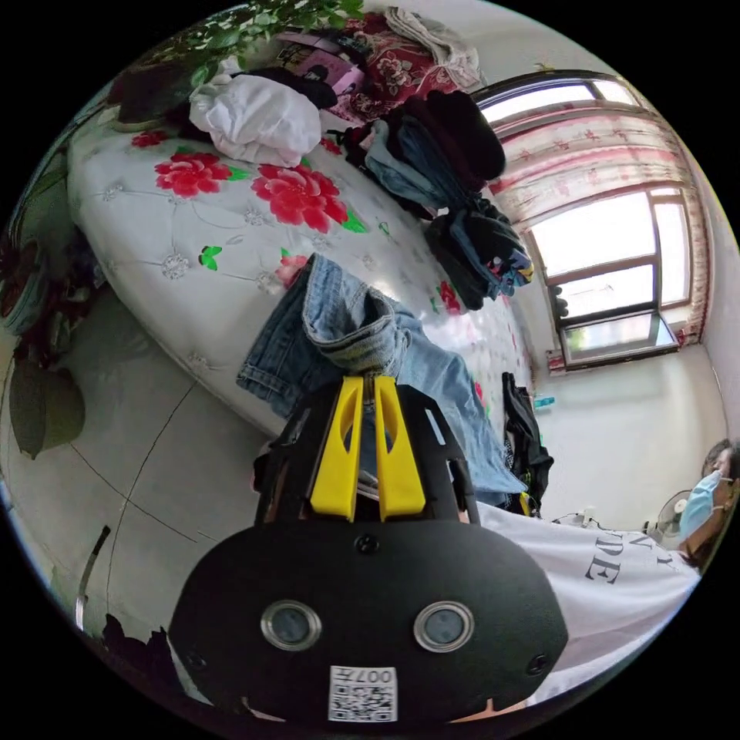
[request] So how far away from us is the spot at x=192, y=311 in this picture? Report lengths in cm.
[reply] Somewhere near 19.9 centimeters.
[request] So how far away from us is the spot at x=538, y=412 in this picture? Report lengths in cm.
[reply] Somewhere near 218.0 centimeters.
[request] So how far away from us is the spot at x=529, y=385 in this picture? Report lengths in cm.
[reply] Somewhere near 212.8 centimeters.
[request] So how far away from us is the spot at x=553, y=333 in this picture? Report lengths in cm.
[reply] Somewhere near 205.4 centimeters.
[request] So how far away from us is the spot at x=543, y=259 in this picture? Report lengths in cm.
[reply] Somewhere near 169.8 centimeters.
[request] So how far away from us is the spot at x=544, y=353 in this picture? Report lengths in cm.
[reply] Somewhere near 231.5 centimeters.
